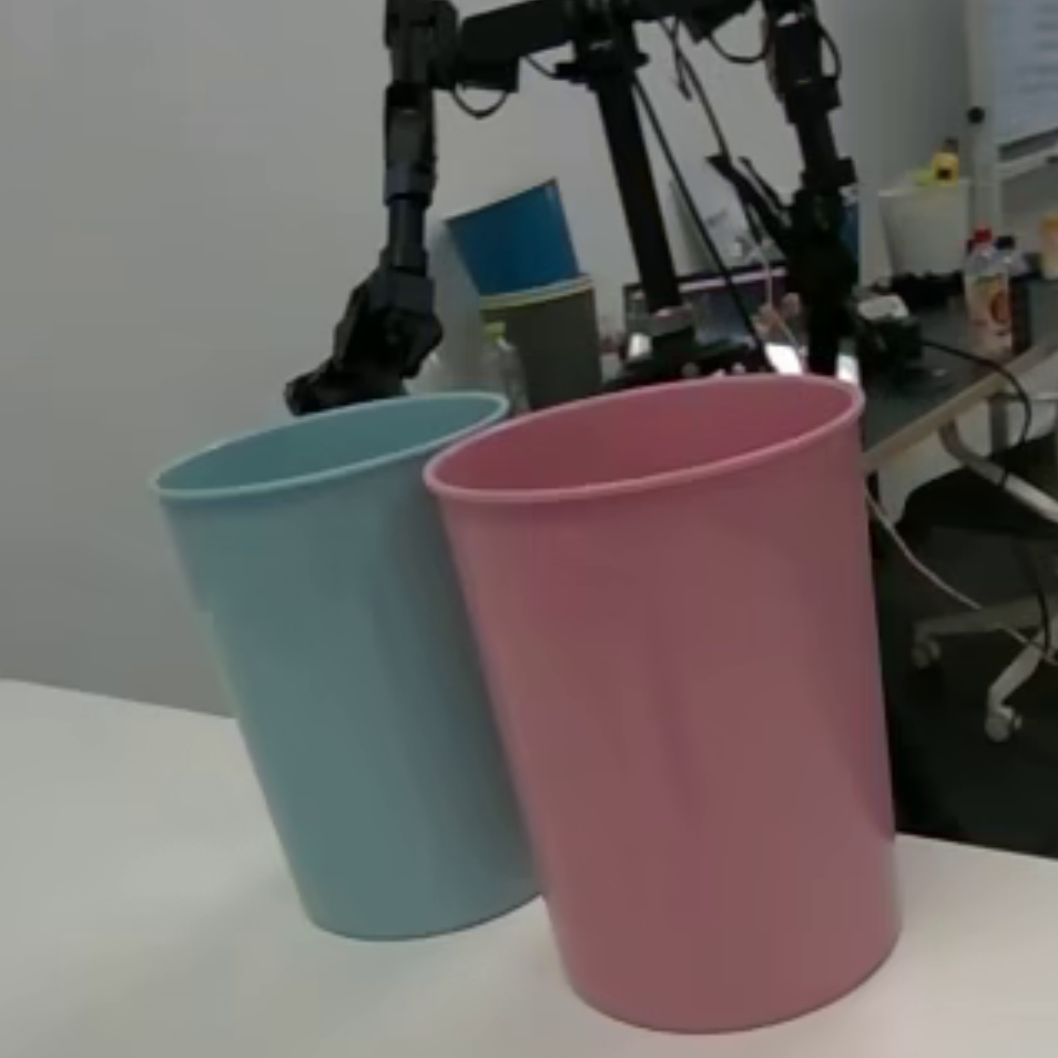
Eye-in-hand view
Question: Does the width of the pink bin near (680, 647) exceed 30 cm?
a) No
b) Yes
Answer: a) No

Question: Horizontal direction for moving the light blue bin near (331, 597) to the pink bin near (680, 647)? (left/right)
a) left
b) right
Answer: b) right

